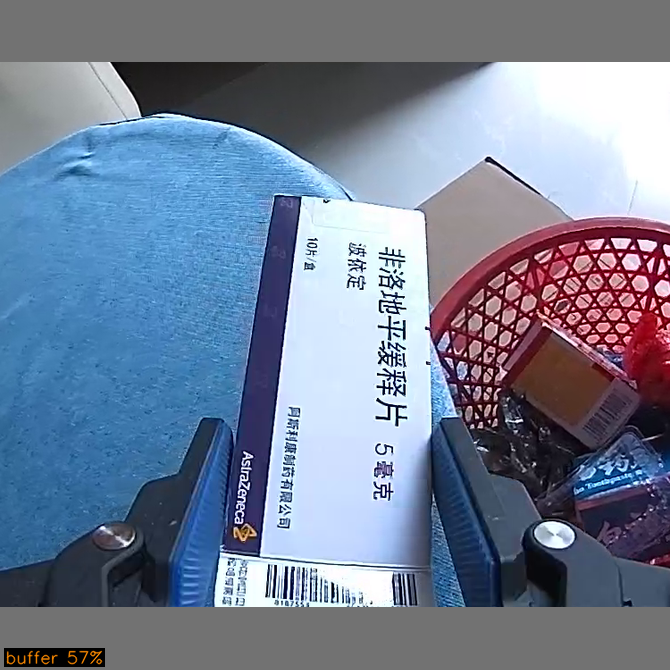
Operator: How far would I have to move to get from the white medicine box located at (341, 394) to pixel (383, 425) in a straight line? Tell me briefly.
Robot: About 12 millimetres.
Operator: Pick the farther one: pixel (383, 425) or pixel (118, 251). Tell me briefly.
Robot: Pixel (118, 251) is deeper.
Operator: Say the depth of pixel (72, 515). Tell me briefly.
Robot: The depth is 275 millimetres.
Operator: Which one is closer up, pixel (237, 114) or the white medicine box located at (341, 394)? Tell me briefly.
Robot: Going with the white medicine box located at (341, 394).
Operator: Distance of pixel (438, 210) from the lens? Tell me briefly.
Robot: Depth: 517 millimetres.
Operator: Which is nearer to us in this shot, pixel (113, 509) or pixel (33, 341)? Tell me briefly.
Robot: The closer one is pixel (113, 509).
